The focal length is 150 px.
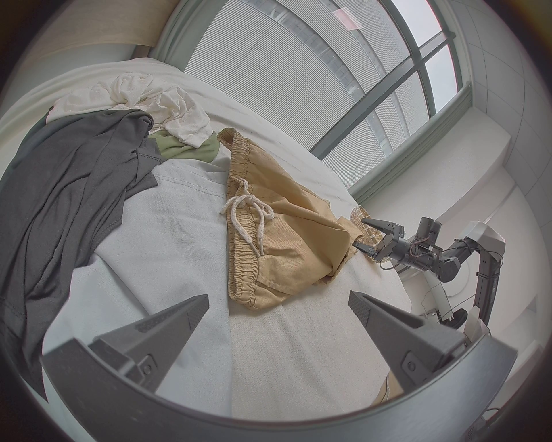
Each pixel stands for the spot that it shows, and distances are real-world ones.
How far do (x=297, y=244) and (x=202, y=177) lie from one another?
0.556ft

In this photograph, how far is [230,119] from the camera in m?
0.429

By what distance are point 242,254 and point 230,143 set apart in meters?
0.204

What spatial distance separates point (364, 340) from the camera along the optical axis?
243 millimetres

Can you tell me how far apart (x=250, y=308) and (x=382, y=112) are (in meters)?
1.838

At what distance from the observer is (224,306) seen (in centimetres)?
13.7

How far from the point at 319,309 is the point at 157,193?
28.9 cm

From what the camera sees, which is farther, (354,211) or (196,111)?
(354,211)

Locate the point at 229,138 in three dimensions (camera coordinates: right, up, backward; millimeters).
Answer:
(-85, 152, -247)

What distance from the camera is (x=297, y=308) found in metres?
0.202

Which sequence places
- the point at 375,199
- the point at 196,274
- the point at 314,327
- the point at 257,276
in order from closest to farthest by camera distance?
the point at 196,274, the point at 257,276, the point at 314,327, the point at 375,199

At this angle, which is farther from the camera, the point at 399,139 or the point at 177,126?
the point at 399,139

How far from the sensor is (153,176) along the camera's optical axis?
0.440 feet

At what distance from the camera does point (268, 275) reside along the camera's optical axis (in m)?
0.177

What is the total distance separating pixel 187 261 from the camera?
130mm

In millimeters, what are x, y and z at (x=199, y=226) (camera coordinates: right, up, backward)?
(-88, -6, -163)

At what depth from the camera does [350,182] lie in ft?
5.729

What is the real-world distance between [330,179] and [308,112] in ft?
2.151

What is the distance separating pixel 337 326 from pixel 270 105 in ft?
4.448

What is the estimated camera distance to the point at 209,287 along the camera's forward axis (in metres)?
0.136

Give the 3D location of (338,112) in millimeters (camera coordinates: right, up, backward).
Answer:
(594, 1018, -1138)

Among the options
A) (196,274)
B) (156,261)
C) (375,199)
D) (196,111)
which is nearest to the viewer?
(156,261)
